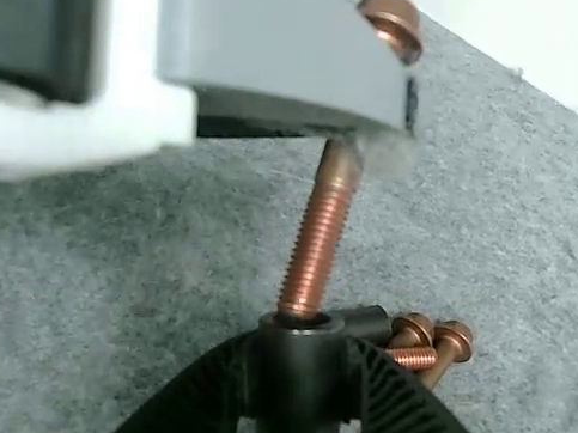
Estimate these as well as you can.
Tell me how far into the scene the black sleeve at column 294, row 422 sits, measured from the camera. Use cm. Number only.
10.9

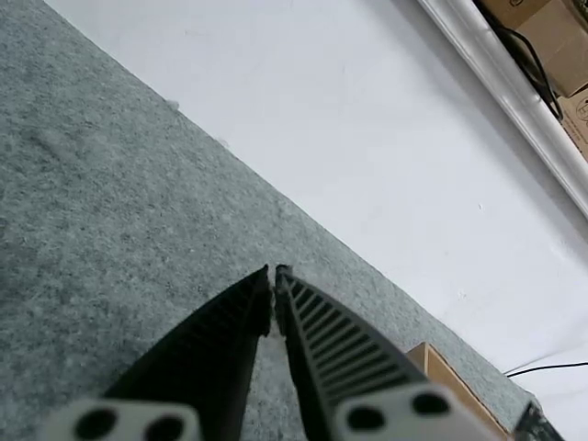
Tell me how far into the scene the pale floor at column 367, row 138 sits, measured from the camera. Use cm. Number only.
44.2

